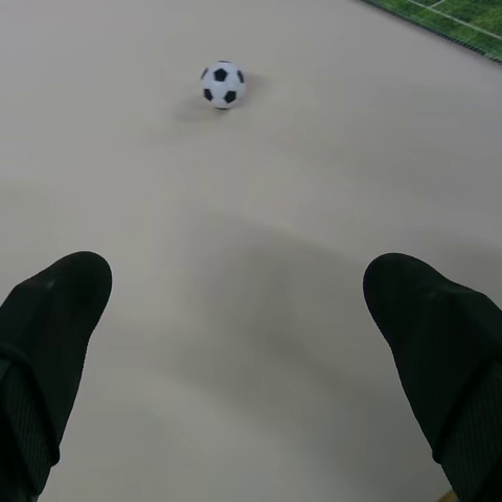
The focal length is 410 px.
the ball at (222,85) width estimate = 2.3 centimetres
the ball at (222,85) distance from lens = 20.8 centimetres
